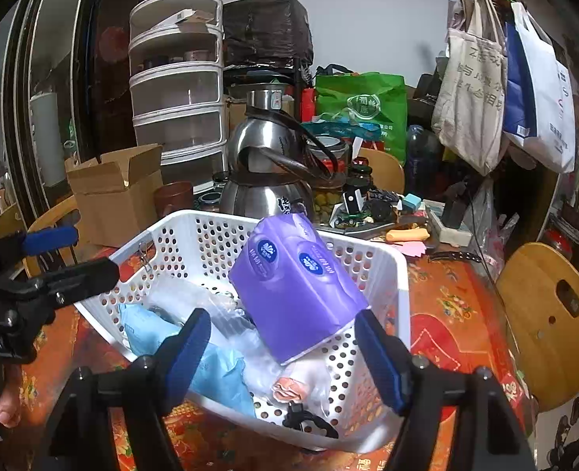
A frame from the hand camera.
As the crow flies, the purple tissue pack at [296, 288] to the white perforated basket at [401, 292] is 9.1 centimeters.
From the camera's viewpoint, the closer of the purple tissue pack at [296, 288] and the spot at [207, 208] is the purple tissue pack at [296, 288].
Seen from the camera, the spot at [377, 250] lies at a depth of 25.1 centimeters.
